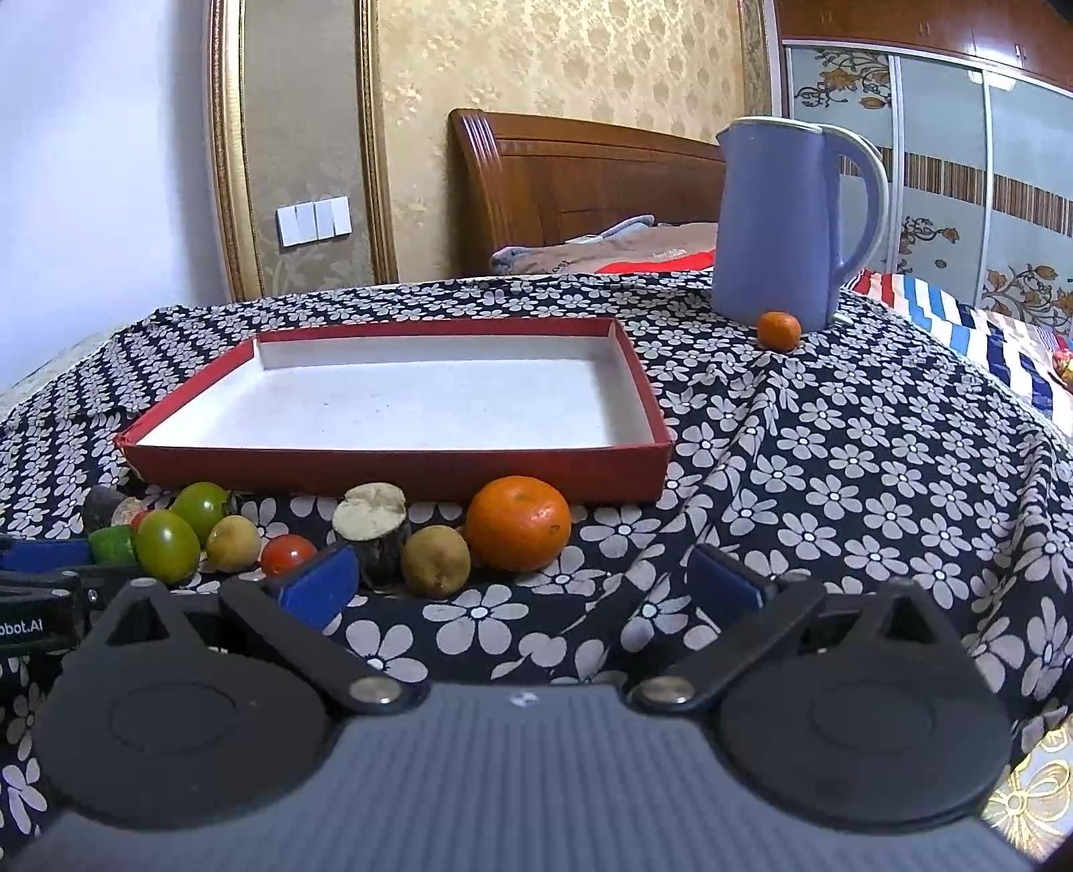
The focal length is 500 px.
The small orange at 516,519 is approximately 4.4 cm in width.
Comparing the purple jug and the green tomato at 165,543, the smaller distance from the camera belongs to the green tomato.
